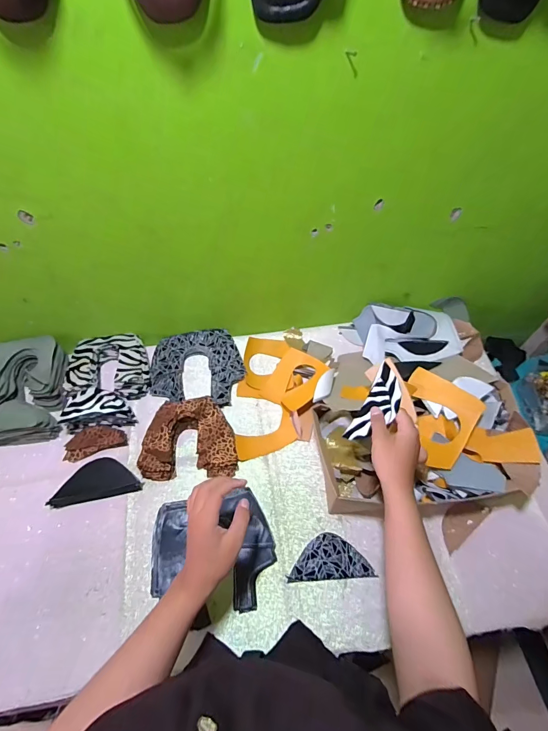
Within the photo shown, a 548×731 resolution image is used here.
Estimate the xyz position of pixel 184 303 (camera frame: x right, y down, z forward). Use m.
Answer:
(-0.187, -0.129, 0.762)

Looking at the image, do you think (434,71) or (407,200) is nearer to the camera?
(434,71)

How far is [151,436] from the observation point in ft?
2.254

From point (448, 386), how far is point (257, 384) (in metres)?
0.366

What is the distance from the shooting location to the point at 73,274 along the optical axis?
664 mm

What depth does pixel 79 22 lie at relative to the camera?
0.388 metres

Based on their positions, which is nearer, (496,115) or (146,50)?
(146,50)

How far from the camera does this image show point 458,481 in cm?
58.4

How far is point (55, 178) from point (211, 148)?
0.743 ft

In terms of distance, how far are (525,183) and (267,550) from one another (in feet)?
2.562

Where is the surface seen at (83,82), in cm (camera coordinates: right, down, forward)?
(-22.8, -33.8, 43.5)

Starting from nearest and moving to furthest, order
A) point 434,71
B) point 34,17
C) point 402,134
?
point 34,17 < point 434,71 < point 402,134

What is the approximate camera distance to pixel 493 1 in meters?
0.418

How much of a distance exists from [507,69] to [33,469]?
3.239 ft

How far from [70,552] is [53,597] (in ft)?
0.213

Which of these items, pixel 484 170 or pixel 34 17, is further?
pixel 484 170

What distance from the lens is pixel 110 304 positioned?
74.3 cm

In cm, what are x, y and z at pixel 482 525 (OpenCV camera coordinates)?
(36.0, 27.7, 63.7)

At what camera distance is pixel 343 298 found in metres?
0.818

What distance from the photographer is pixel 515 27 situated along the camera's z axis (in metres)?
0.447

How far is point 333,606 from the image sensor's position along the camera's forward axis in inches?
22.53

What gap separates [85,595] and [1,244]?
1.902 ft

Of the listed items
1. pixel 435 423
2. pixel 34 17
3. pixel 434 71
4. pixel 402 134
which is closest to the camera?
pixel 34 17
